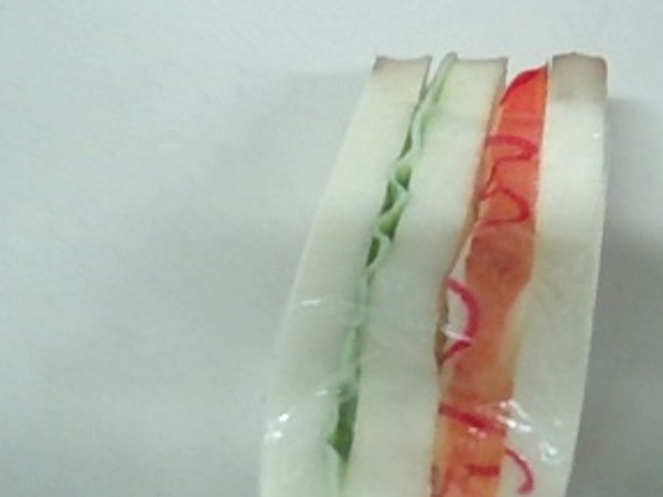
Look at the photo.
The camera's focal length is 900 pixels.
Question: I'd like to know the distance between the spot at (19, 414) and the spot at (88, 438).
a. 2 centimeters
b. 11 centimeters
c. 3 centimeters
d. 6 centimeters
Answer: a. 2 centimeters

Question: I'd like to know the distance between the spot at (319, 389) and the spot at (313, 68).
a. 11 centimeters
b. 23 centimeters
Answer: a. 11 centimeters

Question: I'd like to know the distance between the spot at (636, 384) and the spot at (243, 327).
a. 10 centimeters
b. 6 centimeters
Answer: a. 10 centimeters

